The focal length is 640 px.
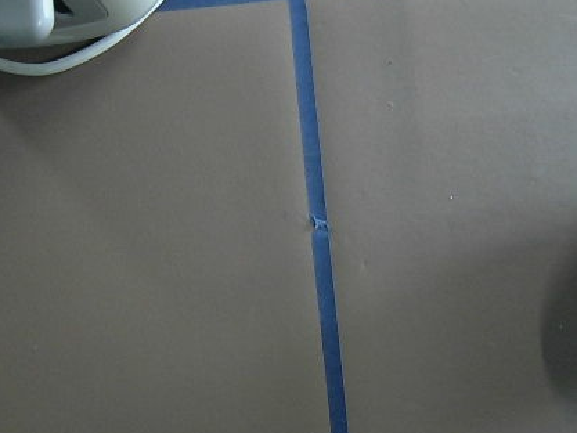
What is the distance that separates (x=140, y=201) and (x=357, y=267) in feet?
0.426

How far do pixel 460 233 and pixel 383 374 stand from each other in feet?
0.302

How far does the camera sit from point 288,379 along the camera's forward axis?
367 millimetres

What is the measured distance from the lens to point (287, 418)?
0.367 meters

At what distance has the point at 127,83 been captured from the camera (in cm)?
36.6

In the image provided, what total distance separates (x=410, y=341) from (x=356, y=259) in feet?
0.186

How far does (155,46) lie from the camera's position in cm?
36.7

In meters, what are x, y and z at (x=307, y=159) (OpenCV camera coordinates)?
(0.011, -0.032, 0.370)

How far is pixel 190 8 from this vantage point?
14.50 inches

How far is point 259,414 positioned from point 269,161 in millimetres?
146

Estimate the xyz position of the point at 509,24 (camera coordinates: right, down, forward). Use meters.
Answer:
(0.124, -0.108, 0.376)

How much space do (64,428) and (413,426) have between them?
20.2cm

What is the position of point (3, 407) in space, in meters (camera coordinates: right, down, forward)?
(-0.165, 0.110, 0.359)

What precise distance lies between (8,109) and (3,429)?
18.4 centimetres

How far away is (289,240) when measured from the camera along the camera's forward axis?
369 millimetres

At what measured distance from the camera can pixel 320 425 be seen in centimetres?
36.8

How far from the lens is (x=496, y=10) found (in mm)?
376

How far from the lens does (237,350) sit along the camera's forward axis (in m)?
0.366
